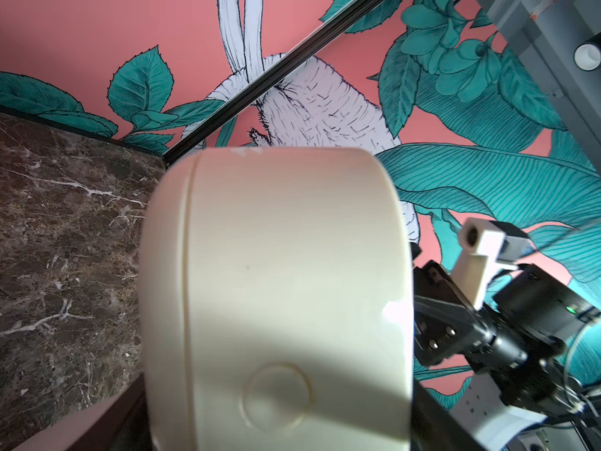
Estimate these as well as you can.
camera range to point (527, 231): 0.637 metres
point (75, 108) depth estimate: 0.513 metres
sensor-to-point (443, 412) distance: 0.070 metres
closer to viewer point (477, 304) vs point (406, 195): Point (477, 304)
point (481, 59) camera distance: 0.633 metres
